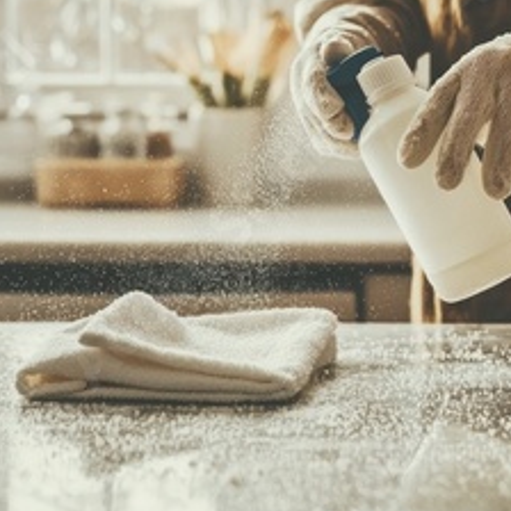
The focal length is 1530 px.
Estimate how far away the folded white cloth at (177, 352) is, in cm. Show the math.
Endpoints: (39, 344), (337, 350)
True span ≈ 21.6 cm
Span in pixels = √((337 - 39)² + (350 - 344)²) = 298 px
Depth = focal length · true span / span in pixels = 1530 · 21.6 / 298 = 110.9 cm
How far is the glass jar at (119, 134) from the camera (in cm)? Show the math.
Endpoints: (122, 109), (122, 158)
True span ≈ 8.7 cm
Span in pixels = 158 - 109 = 49 px
Depth = focal length · true span / span in pixels = 1530 · 8.7 / 49 = 271.7 cm
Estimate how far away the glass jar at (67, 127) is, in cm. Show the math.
Endpoints: (38, 130), (100, 130)
True span ≈ 11.1 cm
Span in pixels = 100 - 38 = 62 px
Depth = focal length · true span / span in pixels = 1530 · 11.1 / 62 = 273.9 cm
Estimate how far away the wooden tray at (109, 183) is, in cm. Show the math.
Endpoints: (34, 184), (184, 182)
True span ≈ 26.0 cm
Span in pixels = √((184 - 34)² + (184 - 182)²) = 150 px
Depth = focal length · true span / span in pixels = 1530 · 26.0 / 150 = 265.2 cm
